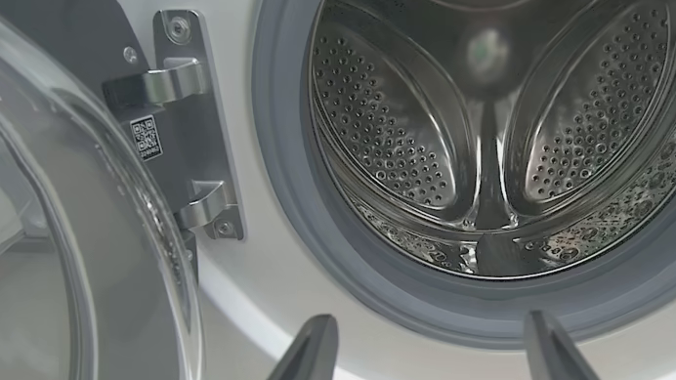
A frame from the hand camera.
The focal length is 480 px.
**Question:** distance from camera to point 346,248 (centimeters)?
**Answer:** The camera is 31.0 centimetres from point 346,248.

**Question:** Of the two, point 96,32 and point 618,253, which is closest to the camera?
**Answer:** Looks like point 96,32.

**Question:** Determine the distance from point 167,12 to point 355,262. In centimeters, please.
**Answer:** Close to 17.2 centimetres.

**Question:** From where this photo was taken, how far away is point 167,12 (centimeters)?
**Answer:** 26.2 centimetres.

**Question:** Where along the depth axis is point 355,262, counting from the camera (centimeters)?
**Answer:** That's 31.1 centimetres.

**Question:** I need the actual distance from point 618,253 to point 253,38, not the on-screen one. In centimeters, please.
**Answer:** Looks like 25.4 centimetres.

